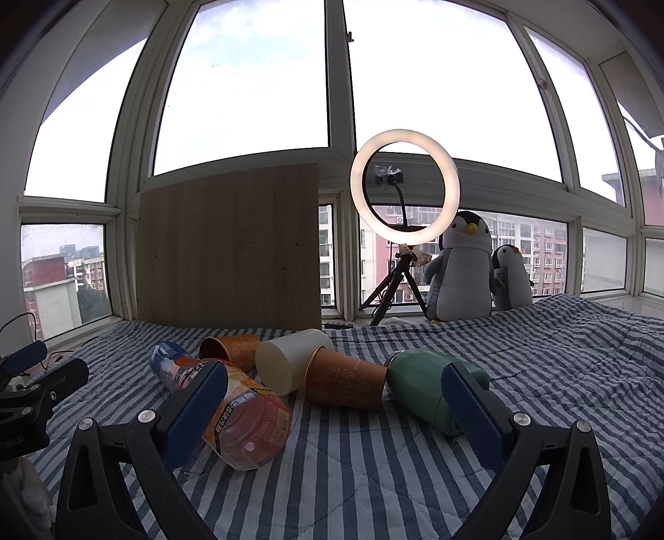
Q: Is the cream cup at pixel (291, 362) less than 620 mm out from the lens? Yes or no?
A: Yes.
Q: distance camera the tripod at pixel (396, 278)
(Unit: mm) Number only.
A: 575
Q: Which lies at the greater depth: the green cup at pixel (423, 391) or the orange juice bottle at pixel (249, 424)?
A: green cup
Q: Identify whichever of the orange paper cup at pixel (345, 382) and the striped bedspread at pixel (374, 470) lies farther from the camera.
A: orange paper cup
Q: How far from the camera would you say pixel (279, 404) is, in mm? Number only.
A: 203
